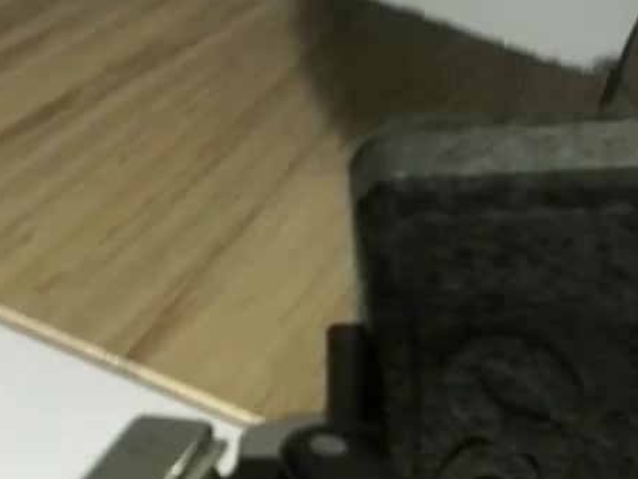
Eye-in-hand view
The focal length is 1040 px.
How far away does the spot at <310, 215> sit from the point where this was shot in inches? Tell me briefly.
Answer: Roughly 27.1 inches from the viewpoint.
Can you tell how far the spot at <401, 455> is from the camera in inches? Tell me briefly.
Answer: Looks like 6.3 inches.
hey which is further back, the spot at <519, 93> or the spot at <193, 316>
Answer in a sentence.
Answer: The spot at <519, 93> is the farther one.
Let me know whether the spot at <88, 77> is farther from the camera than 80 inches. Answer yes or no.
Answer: No
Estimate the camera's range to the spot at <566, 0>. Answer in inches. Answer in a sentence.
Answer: I'd estimate 11.7 inches.
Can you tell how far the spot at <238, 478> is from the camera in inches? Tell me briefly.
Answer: Close to 4.9 inches.
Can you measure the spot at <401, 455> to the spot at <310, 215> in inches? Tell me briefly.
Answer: Around 20.9 inches.
